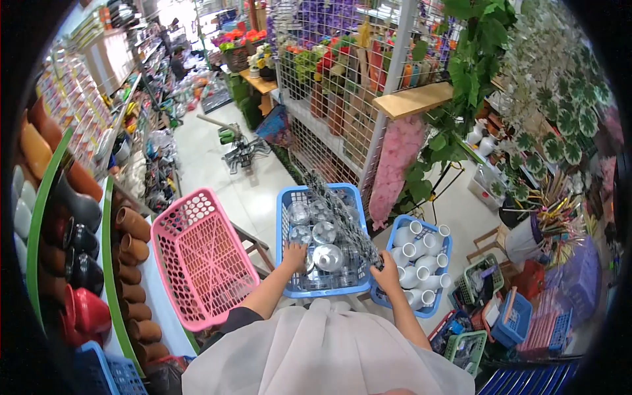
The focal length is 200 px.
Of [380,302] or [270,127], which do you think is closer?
[380,302]

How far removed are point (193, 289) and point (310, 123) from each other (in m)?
1.035

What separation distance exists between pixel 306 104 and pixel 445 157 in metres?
0.784

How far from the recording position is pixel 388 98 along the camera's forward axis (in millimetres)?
497

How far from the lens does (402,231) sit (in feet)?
2.688

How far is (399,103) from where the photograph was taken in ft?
1.590

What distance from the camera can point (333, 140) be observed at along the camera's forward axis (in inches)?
40.22

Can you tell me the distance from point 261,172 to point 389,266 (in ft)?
5.135

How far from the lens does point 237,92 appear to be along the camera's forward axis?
7.274 feet

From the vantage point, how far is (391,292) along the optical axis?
18.40 inches

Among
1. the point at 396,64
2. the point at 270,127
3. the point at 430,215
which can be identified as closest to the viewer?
the point at 396,64

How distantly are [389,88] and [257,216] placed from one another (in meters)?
1.440

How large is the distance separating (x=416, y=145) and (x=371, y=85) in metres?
0.267

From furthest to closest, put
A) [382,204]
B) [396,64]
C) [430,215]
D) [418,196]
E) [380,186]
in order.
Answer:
[430,215] > [418,196] > [382,204] > [380,186] > [396,64]

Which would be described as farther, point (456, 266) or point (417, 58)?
point (456, 266)

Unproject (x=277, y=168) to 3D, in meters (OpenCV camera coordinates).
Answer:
(-0.401, -0.255, 1.845)

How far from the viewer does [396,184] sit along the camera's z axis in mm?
770

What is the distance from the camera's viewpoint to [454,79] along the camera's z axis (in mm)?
402

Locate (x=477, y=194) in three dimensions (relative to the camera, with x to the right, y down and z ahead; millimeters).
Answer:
(1674, -15, 1676)

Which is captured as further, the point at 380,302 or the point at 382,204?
the point at 382,204

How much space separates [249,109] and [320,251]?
1.782 metres

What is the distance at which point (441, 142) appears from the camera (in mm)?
553

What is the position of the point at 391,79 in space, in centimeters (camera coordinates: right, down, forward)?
(19.5, -32.3, 46.7)
